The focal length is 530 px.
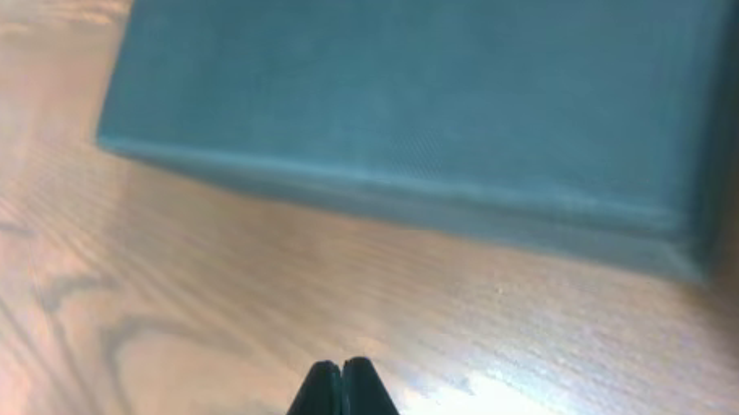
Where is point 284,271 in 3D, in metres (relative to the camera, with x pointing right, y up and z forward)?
(-0.039, -0.029, 0.238)

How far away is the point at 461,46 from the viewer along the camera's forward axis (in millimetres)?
111

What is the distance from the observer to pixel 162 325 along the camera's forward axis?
282 millimetres

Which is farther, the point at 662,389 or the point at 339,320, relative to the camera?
the point at 339,320

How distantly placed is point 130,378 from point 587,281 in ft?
0.816

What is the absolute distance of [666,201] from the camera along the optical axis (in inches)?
3.36

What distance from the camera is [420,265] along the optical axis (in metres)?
0.199

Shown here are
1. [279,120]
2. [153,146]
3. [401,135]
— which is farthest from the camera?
[153,146]

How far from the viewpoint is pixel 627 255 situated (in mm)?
130

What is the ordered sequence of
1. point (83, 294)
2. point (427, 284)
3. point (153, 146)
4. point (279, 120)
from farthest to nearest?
point (83, 294)
point (427, 284)
point (153, 146)
point (279, 120)

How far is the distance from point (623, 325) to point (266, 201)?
0.162m

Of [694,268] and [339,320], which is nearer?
[694,268]

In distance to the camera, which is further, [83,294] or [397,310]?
[83,294]

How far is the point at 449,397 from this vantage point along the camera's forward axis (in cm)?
18.2

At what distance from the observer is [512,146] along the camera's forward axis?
10.1cm

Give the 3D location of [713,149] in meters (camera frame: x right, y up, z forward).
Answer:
(0.055, 0.009, 0.088)

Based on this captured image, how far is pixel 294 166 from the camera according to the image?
13.4cm

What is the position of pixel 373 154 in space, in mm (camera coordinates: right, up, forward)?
(1, 12, 119)

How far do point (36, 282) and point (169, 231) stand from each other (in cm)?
17.0

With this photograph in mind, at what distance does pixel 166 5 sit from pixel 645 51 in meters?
0.160

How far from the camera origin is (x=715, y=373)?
0.143 meters

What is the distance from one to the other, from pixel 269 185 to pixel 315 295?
0.068 m

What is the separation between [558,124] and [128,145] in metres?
0.148
